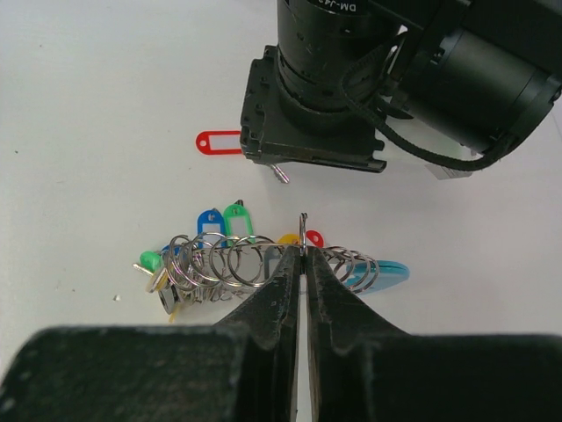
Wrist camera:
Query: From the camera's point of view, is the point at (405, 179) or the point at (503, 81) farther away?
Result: It would be the point at (405, 179).
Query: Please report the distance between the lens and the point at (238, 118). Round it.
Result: Roughly 36 cm from the viewpoint.
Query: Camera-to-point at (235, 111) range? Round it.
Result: I'd estimate 36 cm.
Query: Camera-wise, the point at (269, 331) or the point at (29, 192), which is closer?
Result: The point at (269, 331) is closer.
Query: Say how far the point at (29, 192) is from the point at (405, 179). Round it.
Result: They're about 34 cm apart.
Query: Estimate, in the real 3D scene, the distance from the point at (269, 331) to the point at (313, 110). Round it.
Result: ~15 cm
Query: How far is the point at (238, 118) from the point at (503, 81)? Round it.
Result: Looks like 26 cm.
